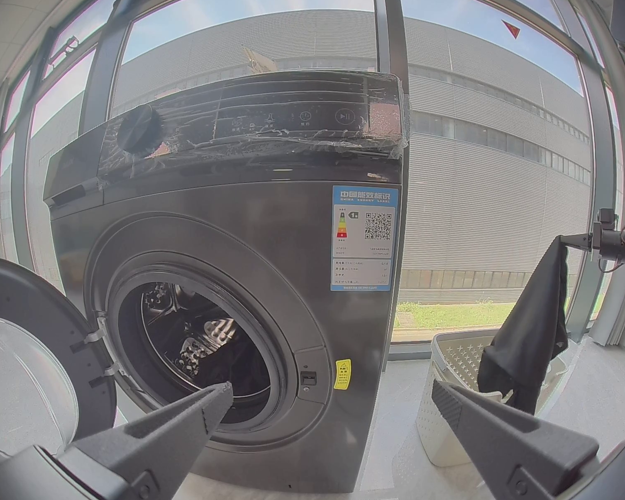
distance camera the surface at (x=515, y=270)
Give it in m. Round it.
0.83 metres
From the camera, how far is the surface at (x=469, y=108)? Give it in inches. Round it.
28 inches
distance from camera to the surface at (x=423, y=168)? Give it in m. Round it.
0.78 metres
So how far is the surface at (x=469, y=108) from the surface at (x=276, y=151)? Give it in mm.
1015 millimetres
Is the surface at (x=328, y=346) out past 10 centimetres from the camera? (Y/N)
Y
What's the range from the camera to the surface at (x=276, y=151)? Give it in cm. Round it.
20 centimetres
